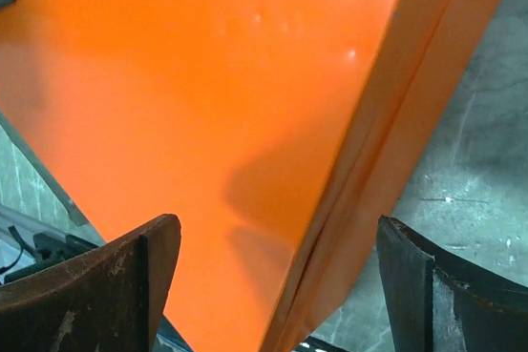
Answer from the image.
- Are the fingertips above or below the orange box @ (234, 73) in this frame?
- Below
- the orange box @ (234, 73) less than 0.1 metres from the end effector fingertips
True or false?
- True
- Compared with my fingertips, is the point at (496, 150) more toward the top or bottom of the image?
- Top
